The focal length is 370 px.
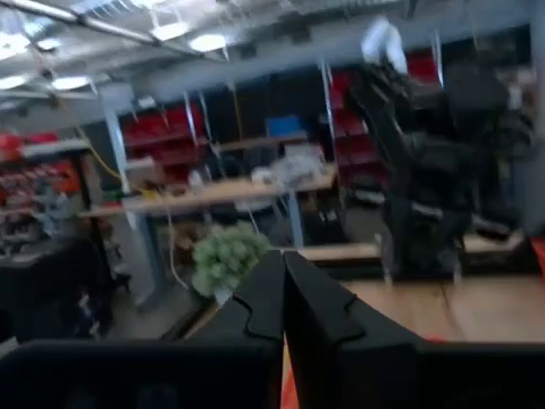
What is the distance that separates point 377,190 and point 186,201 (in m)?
2.01

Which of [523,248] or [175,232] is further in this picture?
[175,232]

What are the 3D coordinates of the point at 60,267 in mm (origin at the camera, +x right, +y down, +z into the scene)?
(-1234, 367, 2065)

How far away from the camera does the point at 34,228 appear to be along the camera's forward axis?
2629 mm

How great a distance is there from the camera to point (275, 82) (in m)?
4.67

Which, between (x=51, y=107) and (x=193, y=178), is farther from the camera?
(x=51, y=107)

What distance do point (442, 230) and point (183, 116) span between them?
4.77 metres

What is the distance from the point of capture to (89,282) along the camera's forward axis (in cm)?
232.0

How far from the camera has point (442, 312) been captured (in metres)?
0.53

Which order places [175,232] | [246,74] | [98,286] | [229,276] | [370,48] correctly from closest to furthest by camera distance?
[229,276] < [370,48] < [98,286] < [175,232] < [246,74]

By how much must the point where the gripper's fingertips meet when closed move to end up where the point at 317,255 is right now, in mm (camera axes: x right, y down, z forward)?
(92, 91, 701)

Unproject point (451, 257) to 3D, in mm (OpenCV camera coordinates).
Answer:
(305, 90, 641)

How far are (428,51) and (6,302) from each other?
15.068 ft

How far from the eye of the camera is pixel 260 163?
334.9 centimetres

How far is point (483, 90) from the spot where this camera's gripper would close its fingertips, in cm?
41.0

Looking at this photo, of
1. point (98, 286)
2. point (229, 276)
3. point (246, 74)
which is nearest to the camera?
point (229, 276)

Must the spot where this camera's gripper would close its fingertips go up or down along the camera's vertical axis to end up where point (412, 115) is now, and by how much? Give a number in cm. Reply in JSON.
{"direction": "up", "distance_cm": 14.1}

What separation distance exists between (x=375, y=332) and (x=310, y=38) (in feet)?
16.34

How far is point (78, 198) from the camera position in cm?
264.9

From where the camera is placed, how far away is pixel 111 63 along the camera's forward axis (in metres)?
4.74

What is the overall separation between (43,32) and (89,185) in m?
2.19

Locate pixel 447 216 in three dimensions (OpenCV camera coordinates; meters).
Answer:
(0.203, 0.014, 0.436)

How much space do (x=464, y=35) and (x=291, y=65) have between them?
1980 mm

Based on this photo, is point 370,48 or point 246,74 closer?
point 370,48

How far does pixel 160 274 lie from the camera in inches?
118.12

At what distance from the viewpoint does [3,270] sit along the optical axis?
1861 mm

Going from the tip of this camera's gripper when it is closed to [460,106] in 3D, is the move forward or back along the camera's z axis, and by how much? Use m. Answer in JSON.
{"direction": "forward", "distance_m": 0.307}
